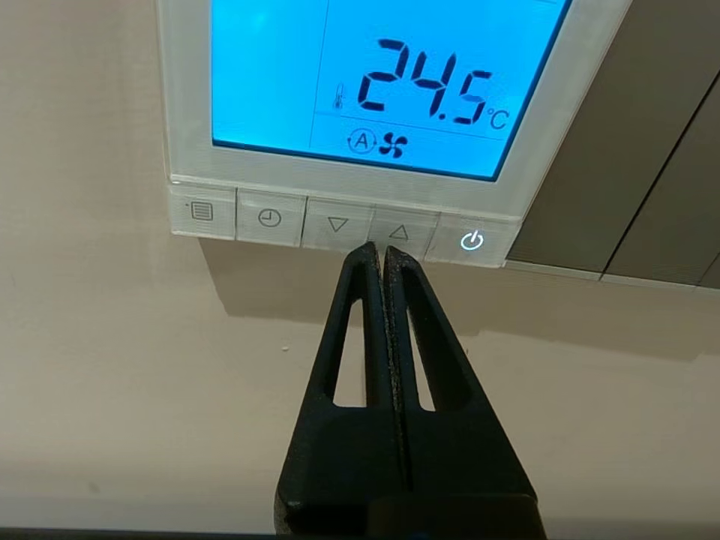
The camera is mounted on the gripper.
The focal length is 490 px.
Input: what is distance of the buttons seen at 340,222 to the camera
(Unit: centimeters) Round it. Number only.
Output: 12
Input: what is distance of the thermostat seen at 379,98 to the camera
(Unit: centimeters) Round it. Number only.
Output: 10
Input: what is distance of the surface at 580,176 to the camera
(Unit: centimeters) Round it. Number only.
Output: 12
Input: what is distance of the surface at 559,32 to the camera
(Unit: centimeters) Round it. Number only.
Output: 10
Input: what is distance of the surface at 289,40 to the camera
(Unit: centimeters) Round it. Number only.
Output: 9
